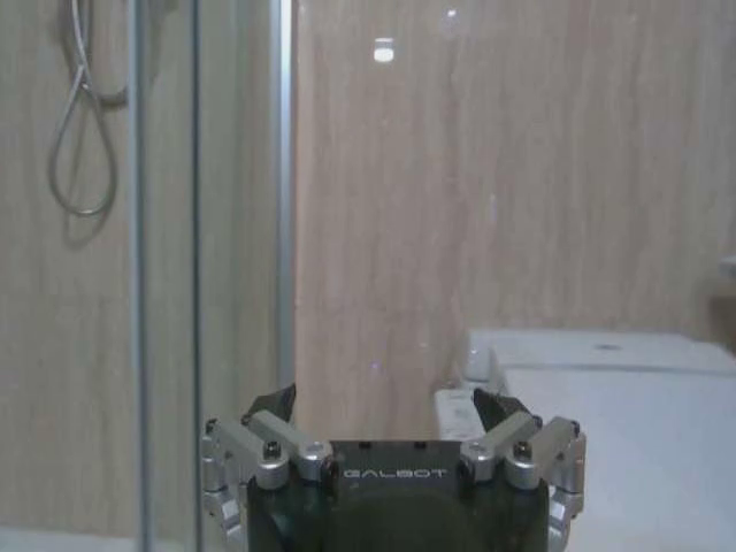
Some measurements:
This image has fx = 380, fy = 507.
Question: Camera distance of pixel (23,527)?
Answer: About 90.6cm from the camera.

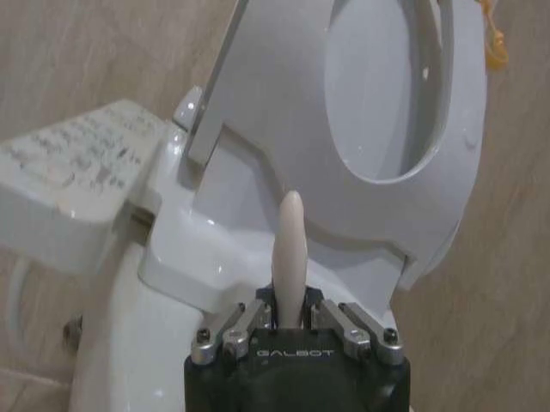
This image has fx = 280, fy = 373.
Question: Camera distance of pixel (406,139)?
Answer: About 44.6cm from the camera.

